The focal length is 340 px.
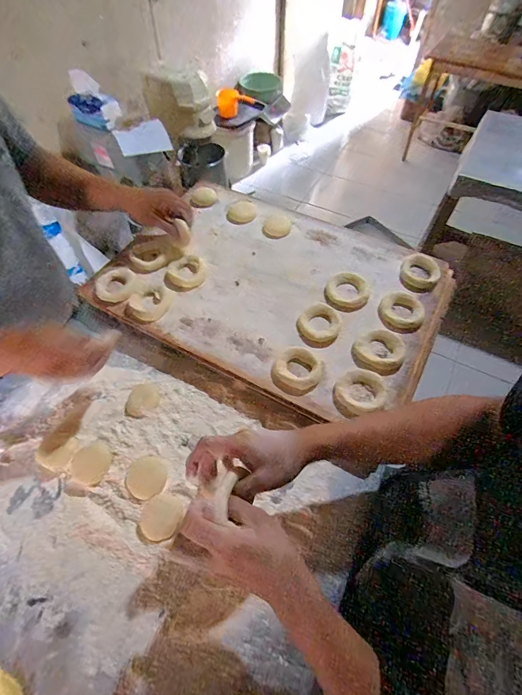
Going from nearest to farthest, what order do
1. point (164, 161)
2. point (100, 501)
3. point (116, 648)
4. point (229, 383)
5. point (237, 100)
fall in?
point (116, 648) → point (100, 501) → point (229, 383) → point (164, 161) → point (237, 100)

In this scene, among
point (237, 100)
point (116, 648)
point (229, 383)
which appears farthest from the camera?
point (237, 100)

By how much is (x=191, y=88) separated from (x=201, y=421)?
5.419 feet

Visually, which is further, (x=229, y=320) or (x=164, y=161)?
(x=164, y=161)

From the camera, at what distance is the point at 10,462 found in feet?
1.738

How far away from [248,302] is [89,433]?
0.354 m

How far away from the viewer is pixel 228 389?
0.594 meters

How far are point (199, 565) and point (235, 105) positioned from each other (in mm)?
2655

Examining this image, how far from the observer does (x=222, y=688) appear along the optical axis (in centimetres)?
39.3

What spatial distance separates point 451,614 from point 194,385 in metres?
0.467

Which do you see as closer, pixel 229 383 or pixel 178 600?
pixel 178 600

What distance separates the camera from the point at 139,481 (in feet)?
1.639

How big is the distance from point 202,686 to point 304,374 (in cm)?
40.5

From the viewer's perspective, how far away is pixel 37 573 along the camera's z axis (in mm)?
455

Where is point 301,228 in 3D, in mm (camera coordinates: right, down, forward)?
(90, -261, 753)

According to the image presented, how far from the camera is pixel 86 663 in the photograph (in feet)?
1.344

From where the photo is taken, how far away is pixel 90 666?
0.409 metres

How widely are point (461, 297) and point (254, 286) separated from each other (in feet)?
1.370

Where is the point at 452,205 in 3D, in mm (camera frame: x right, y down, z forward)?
(804, -595, 1440)

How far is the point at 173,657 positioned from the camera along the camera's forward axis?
410mm

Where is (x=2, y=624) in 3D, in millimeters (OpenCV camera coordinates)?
(-320, 345, 427)

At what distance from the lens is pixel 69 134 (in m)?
1.537

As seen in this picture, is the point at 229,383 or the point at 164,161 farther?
the point at 164,161
